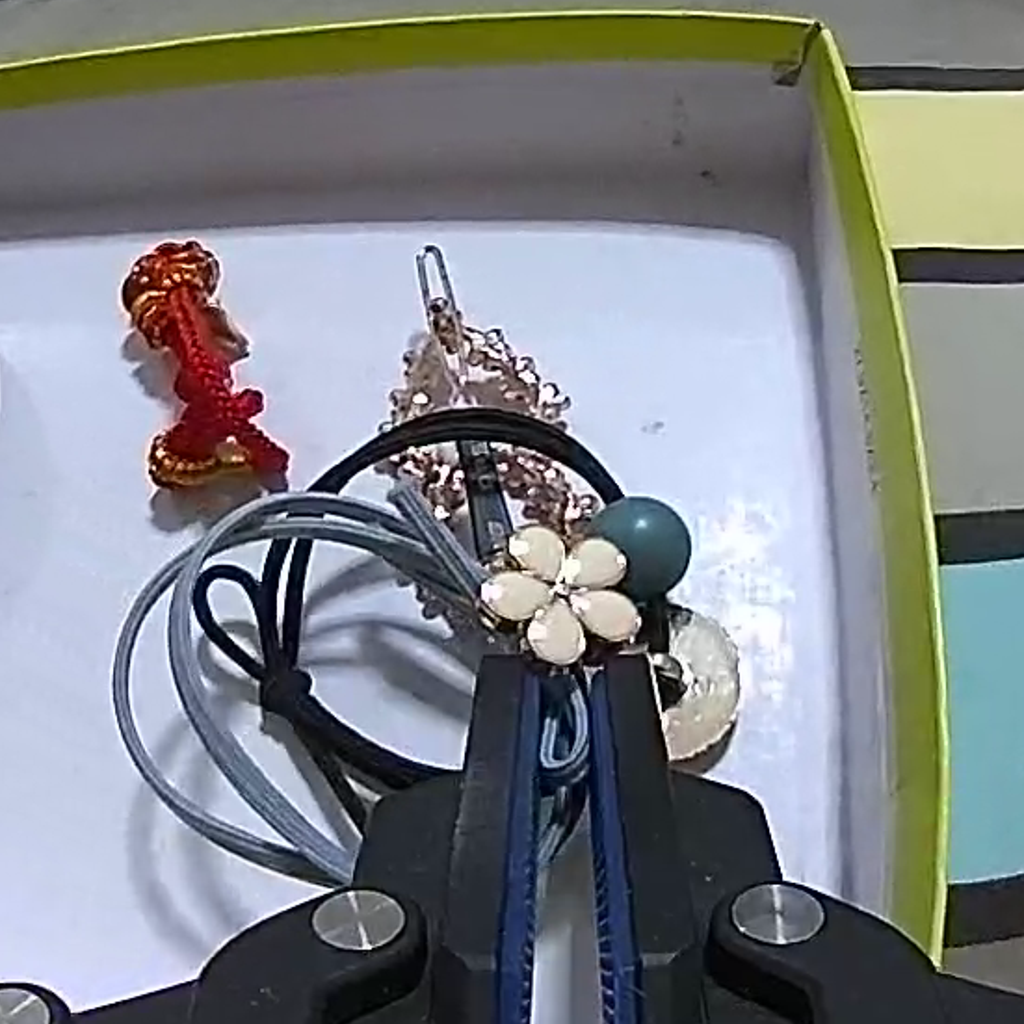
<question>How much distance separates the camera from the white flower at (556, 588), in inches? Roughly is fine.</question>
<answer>5</answer>
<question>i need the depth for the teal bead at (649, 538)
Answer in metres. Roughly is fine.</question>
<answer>0.14</answer>
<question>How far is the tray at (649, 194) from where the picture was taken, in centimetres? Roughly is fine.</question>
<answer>19</answer>
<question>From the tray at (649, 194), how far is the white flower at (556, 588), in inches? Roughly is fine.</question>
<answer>3</answer>
